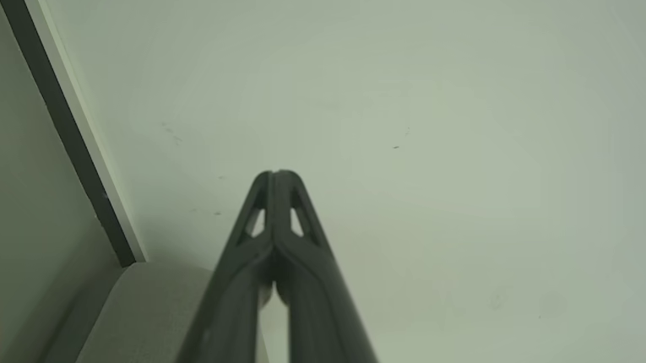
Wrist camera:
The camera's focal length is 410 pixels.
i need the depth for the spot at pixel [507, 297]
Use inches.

Approx. 31.9 inches

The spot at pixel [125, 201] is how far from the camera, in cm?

Approx. 73.0 centimeters

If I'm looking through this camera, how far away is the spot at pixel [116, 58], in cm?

Approx. 57.1 centimeters

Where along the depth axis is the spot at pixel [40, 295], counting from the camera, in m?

Approx. 0.644 meters

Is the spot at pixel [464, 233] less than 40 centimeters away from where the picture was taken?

No

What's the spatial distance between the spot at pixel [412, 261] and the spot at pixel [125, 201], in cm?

Approx. 55.0 centimeters

